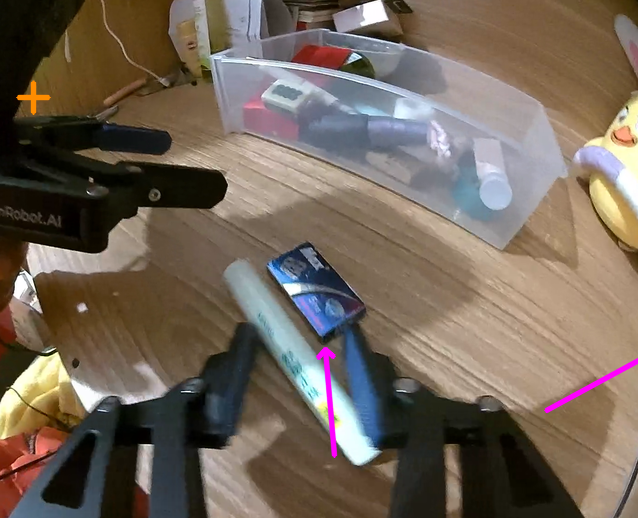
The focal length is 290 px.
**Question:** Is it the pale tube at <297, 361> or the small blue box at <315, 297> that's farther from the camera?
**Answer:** The small blue box, I'd say.

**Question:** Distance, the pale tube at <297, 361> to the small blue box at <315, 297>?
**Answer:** About 3.5 centimeters.

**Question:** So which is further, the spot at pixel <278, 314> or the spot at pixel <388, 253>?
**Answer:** the spot at pixel <388, 253>

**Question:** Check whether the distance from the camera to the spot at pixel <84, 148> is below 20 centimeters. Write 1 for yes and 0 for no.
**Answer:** 1

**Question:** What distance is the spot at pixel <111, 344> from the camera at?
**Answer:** The spot at pixel <111, 344> sits about 11.7 centimeters away.

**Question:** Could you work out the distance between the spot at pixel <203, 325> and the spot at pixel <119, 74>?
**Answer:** 46.4 centimeters or so.

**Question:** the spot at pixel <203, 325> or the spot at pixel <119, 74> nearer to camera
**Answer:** The spot at pixel <203, 325> is closest.

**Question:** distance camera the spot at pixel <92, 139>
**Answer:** Around 12.4 centimeters.

